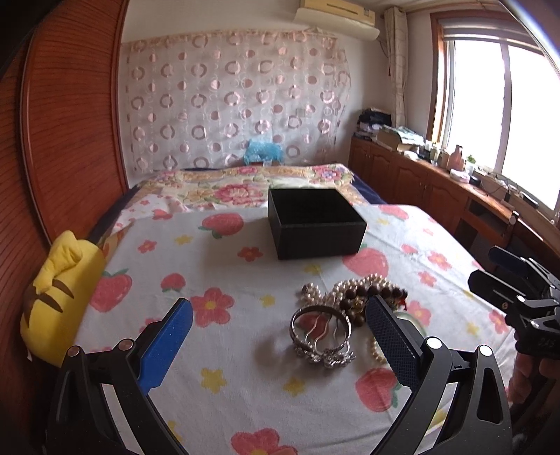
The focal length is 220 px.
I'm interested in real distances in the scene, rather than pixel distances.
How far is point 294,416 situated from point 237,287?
166 mm

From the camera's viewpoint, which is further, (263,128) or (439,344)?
(263,128)

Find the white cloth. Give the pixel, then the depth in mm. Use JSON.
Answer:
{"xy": [228, 385], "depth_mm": 158}

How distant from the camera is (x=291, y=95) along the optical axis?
70.07 inches

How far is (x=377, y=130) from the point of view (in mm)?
1827

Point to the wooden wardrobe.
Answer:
[70,140]

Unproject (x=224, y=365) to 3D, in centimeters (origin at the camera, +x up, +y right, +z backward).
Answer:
(-12.2, -5.2, -17.5)

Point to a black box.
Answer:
(316,222)

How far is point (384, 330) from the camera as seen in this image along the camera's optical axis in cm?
8.5

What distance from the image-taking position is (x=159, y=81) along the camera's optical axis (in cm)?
139.2

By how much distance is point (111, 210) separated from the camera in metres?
0.82

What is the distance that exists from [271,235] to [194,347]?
21.5cm

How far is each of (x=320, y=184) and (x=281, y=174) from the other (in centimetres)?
26.9

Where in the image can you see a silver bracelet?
(321, 336)

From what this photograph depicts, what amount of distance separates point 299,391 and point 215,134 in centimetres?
215.1

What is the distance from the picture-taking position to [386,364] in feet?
0.58

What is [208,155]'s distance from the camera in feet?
6.45

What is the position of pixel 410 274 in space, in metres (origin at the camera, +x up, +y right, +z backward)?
(-0.056, 0.203, -0.289)

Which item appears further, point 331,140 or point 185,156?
point 331,140

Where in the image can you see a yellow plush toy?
(57, 298)

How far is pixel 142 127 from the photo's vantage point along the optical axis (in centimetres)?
160.5

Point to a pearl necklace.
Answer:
(350, 291)

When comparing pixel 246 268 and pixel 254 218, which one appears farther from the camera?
pixel 254 218
